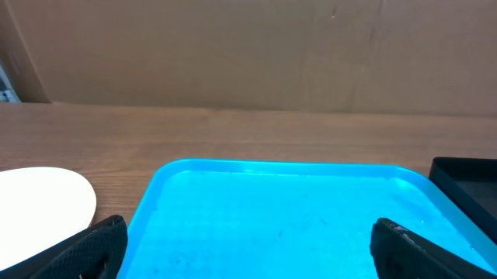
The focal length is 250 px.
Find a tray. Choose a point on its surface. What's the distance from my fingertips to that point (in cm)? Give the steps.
Where the fingertips would meet: at (247, 229), depth ~ 9.5 cm
Tray: at (238, 219), depth ~ 30.8 cm
Forward = object depth - fingertip depth = 30.8 - 9.5 = 21.3 cm
Right of the fingertips ~ -1.3 cm
Down from the fingertips ~ 6.4 cm
Distance = sqrt(forward**2 + right**2 + down**2) = sqrt(21.3**2 + (-1.3)**2 + 6.4**2) = 22.3 cm
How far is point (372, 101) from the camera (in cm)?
63.4
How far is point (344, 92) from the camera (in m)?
0.616
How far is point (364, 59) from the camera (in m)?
0.574
